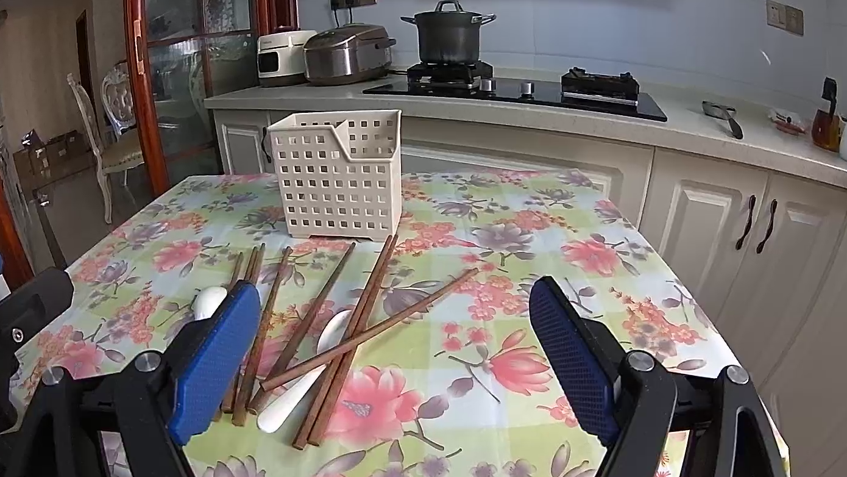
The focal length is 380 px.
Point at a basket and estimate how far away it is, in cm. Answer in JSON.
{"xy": [337, 164], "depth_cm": 42.9}
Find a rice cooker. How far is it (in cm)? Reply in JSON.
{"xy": [279, 51], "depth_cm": 137.9}
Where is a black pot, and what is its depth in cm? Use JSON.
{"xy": [448, 35], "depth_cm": 101.6}
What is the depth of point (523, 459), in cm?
18.8
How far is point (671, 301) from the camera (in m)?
0.302
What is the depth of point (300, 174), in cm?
44.1
